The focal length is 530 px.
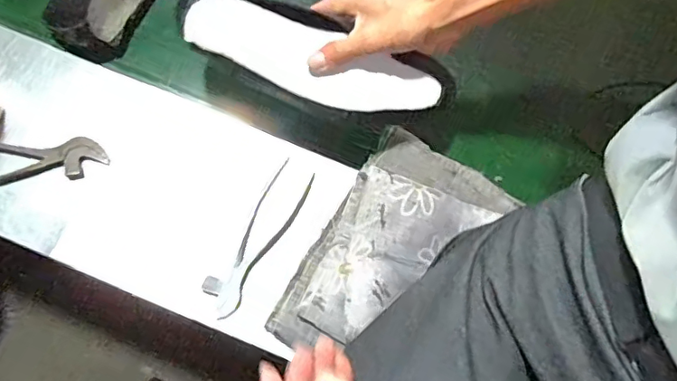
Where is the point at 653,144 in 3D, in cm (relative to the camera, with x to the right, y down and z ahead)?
(20.9, -3.2, 36.7)

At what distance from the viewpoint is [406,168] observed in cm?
58.2

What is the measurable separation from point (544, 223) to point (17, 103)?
1.874 feet

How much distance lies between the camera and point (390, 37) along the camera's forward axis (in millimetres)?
484

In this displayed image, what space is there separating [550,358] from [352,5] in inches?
13.84

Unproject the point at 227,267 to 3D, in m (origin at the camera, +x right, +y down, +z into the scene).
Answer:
(-0.121, 0.082, 0.572)

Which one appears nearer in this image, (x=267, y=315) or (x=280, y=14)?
(x=280, y=14)

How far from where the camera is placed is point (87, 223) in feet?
1.850

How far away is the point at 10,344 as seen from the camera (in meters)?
1.130

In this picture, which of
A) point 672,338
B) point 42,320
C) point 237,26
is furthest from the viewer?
point 42,320

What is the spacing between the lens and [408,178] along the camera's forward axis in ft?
1.853

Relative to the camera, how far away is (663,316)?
1.058ft

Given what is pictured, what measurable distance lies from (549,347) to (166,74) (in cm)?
51.5

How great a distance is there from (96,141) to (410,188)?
1.169ft

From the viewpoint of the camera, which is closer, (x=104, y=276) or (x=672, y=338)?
(x=672, y=338)

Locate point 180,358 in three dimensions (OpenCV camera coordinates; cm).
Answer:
(-37.5, 39.4, 125.3)

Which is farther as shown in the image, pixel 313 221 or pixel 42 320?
pixel 42 320

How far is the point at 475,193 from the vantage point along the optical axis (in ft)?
1.947

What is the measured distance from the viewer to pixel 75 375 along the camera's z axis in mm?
1197

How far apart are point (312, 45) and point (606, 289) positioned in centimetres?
32.7

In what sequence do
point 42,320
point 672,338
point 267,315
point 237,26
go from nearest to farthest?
point 672,338, point 237,26, point 267,315, point 42,320

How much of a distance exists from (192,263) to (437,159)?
290 millimetres

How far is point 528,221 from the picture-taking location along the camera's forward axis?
17.49 inches
